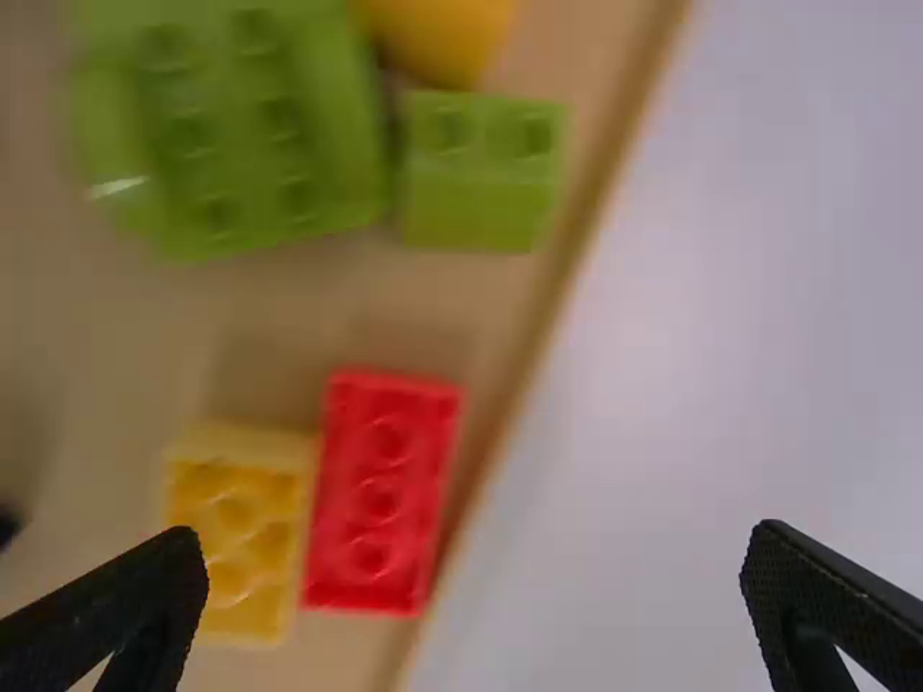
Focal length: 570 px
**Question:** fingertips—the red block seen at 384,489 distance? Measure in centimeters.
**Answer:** 5.9 cm

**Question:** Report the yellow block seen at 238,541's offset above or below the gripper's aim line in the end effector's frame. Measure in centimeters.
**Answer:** 2.7 cm down

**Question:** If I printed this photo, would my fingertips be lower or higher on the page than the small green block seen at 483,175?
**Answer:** Lower

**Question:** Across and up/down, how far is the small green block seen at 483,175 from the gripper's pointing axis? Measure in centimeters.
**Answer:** 0.2 cm to the right, 5.4 cm up

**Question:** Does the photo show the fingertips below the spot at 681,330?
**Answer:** Yes

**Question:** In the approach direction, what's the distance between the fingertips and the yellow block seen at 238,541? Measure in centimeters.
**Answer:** 3.0 cm

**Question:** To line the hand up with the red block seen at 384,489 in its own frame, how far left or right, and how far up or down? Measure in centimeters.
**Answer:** 2.4 cm to the left, 2.6 cm down

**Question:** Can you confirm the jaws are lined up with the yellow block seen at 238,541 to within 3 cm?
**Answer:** No

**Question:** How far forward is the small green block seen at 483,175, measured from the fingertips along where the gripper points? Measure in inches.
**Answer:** 2.1 in

